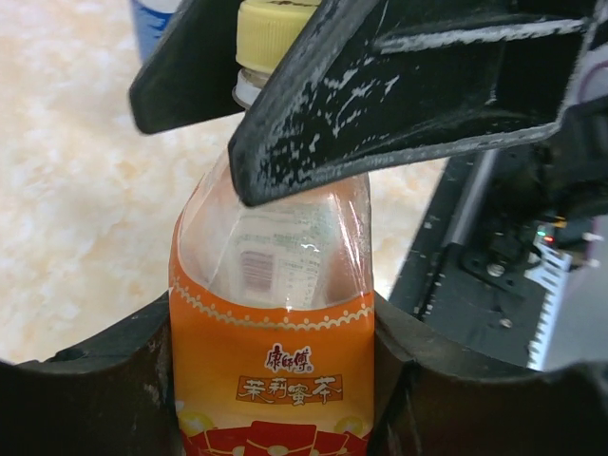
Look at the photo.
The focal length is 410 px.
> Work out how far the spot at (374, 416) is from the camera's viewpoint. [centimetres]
8.2 cm
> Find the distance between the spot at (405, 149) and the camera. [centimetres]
9.0 cm
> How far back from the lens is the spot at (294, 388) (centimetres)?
9.0 cm
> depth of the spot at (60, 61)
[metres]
0.384 m
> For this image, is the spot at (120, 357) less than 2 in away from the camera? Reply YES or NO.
NO
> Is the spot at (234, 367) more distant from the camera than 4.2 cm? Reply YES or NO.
YES
